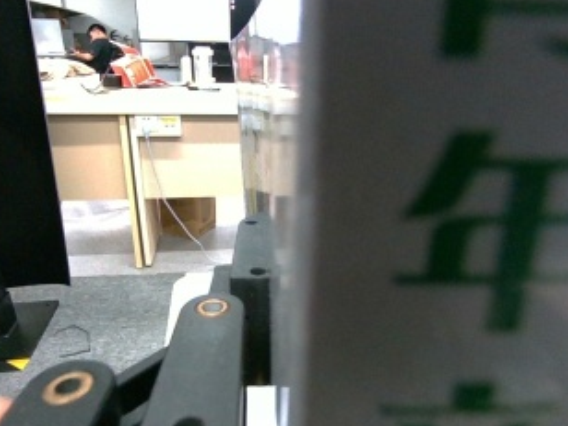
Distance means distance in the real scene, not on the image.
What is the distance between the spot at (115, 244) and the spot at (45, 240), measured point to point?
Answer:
about 0.71 meters
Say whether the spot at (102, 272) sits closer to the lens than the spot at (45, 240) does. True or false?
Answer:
false
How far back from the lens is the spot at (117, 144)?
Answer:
about 1.55 meters
